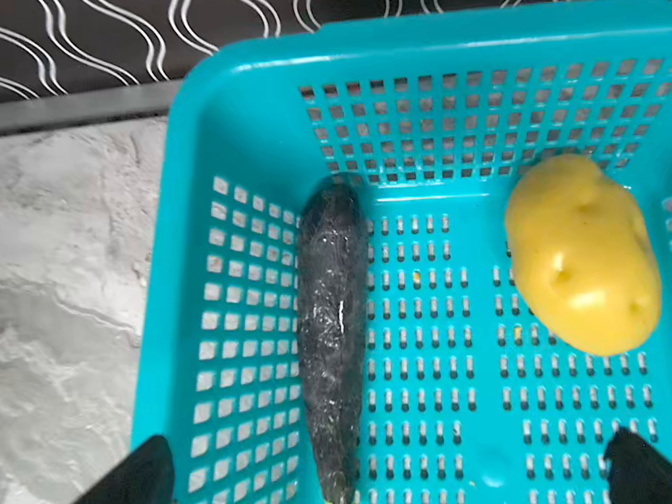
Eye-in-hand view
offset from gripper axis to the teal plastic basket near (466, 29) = right 3.2 cm and up 6.7 cm
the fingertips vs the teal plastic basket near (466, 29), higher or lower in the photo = lower
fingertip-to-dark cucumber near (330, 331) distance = 13.2 cm
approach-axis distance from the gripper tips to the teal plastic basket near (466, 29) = 12.8 cm
